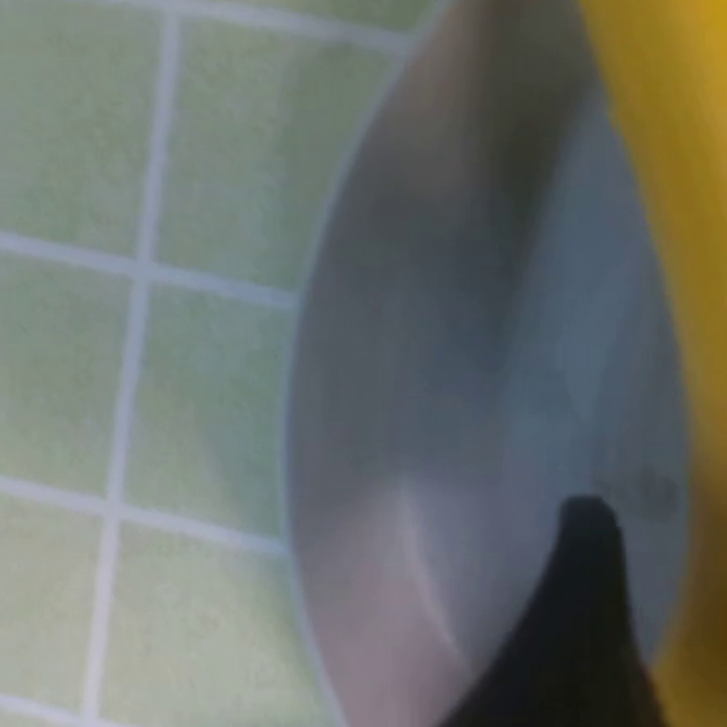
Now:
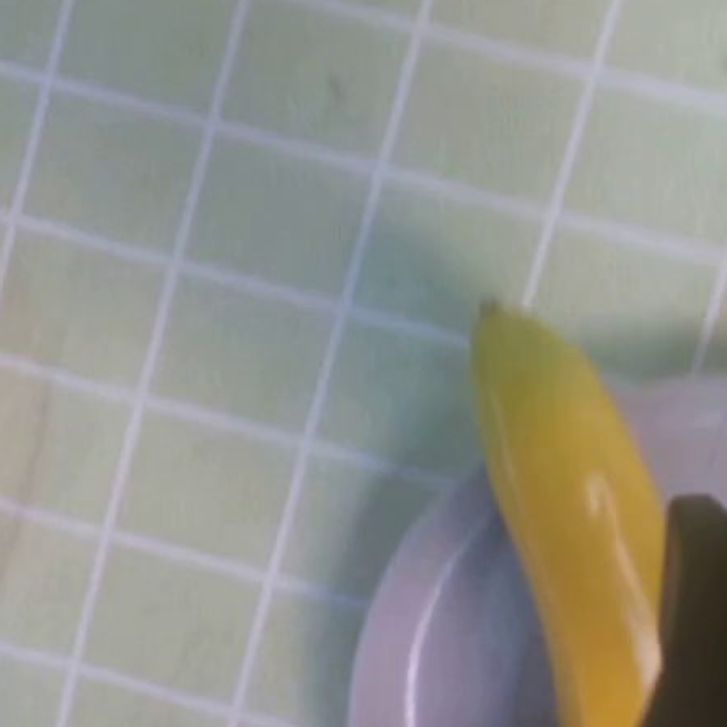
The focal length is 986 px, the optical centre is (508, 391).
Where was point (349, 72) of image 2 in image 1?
out of view
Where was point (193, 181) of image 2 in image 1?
out of view
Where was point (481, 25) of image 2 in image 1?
out of view
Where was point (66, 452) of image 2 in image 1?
out of view
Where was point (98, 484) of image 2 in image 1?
out of view
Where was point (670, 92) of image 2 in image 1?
out of view
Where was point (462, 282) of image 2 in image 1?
out of view
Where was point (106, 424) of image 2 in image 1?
out of view
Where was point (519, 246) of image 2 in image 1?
out of view
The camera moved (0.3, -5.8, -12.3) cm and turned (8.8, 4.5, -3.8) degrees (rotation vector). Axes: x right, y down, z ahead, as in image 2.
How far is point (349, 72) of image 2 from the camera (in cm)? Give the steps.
In image 1: out of view, so can't triangulate
Depth by eye ~ 29.2 cm
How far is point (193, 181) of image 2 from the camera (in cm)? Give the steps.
In image 1: out of view, so can't triangulate
Depth by eye ~ 29.5 cm
